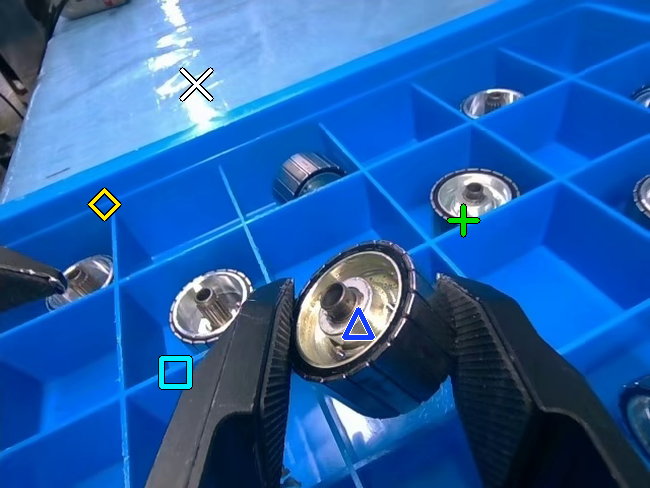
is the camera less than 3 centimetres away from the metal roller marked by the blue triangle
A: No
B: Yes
A: No
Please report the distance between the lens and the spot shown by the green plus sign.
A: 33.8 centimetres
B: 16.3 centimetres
B: 16.3 centimetres
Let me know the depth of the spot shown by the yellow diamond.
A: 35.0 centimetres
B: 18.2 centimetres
B: 18.2 centimetres
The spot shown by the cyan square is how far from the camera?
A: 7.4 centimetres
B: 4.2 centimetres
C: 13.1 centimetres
C: 13.1 centimetres
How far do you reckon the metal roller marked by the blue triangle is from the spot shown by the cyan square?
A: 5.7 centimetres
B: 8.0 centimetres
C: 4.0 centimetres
B: 8.0 centimetres
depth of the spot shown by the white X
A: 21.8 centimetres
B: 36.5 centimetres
B: 36.5 centimetres
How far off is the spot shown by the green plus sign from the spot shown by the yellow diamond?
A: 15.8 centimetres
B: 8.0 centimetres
A: 15.8 centimetres
